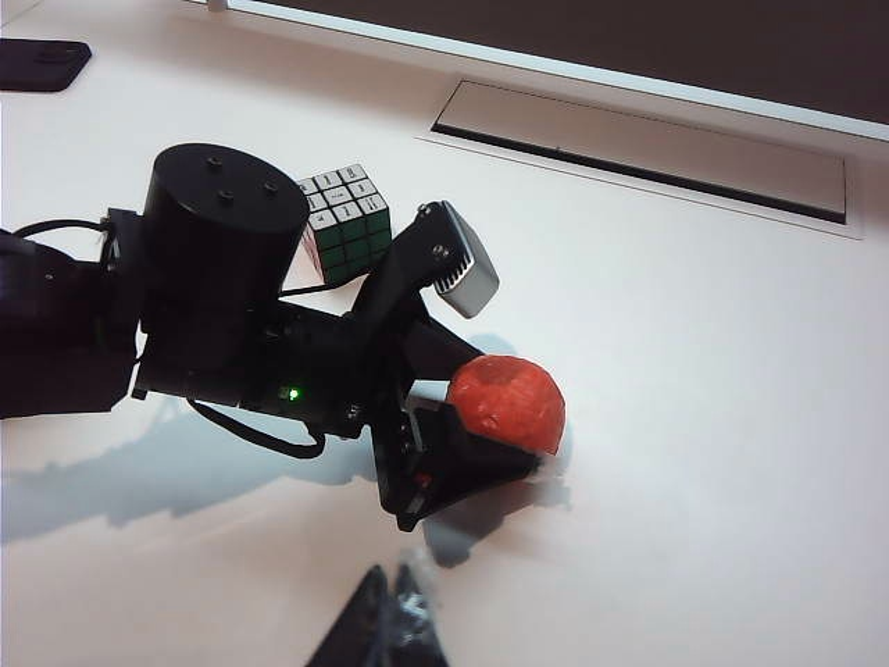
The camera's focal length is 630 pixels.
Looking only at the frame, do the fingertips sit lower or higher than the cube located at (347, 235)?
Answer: Lower.
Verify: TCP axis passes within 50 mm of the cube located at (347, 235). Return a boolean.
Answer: False
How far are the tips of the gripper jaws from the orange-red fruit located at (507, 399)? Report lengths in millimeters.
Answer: 240 mm.
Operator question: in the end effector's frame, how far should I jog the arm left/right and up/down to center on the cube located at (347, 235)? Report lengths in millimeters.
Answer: Left 73 mm / down 95 mm.
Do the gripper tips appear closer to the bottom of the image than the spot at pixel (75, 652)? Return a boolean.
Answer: False.
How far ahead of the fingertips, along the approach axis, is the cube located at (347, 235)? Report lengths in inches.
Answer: 14.0 in.
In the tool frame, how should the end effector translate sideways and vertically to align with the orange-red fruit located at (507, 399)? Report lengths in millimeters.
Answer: Right 34 mm / down 123 mm.
